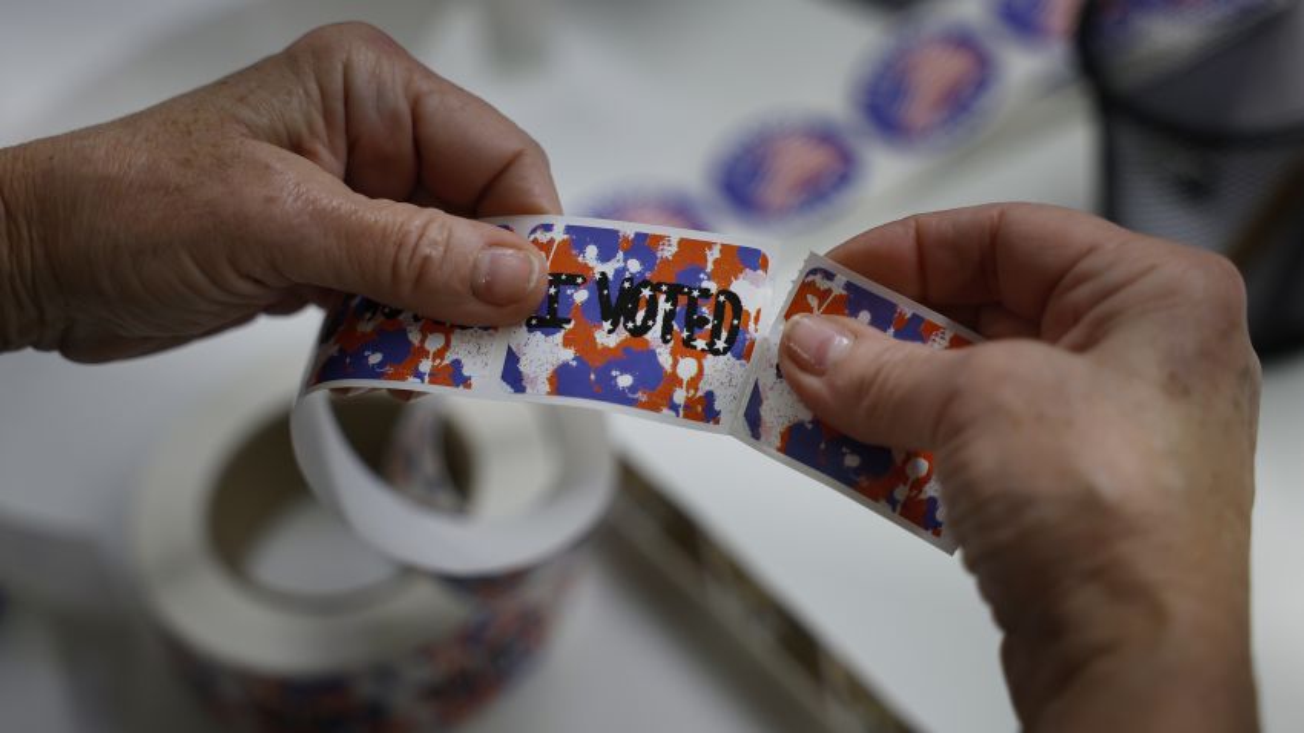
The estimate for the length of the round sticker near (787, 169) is 5 cm.
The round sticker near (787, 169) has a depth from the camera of 55 cm.
